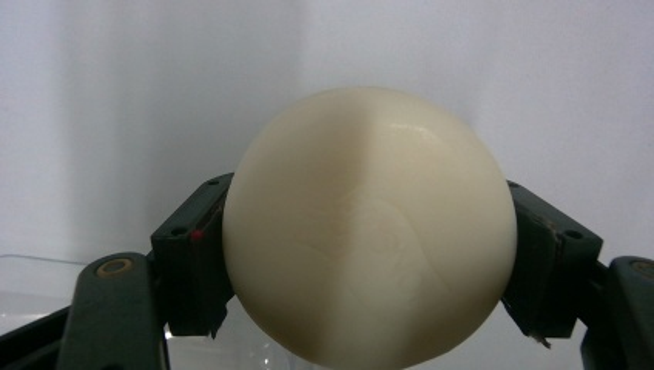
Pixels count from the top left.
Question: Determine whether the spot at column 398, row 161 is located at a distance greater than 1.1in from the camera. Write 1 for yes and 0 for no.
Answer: 1

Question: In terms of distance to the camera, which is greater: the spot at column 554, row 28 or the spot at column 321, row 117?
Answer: The spot at column 554, row 28 is further.

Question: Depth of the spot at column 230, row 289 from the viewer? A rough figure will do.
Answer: Roughly 3in.

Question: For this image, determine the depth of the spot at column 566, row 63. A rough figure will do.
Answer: Roughly 4in.

